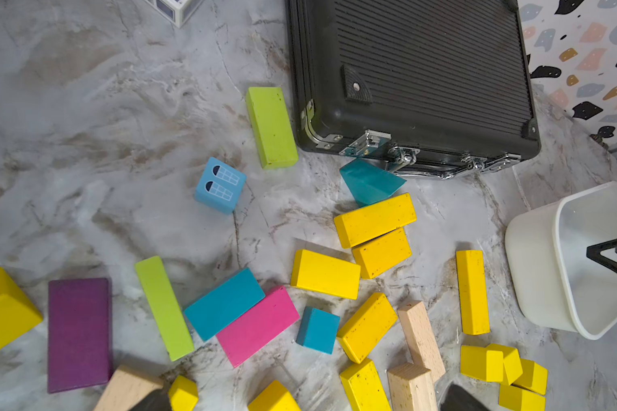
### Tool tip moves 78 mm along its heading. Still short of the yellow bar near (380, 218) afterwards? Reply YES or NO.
YES

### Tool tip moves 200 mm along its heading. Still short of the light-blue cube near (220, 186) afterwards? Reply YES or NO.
NO

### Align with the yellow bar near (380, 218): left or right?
right

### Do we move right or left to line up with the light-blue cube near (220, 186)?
left

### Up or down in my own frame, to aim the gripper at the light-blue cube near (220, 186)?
up

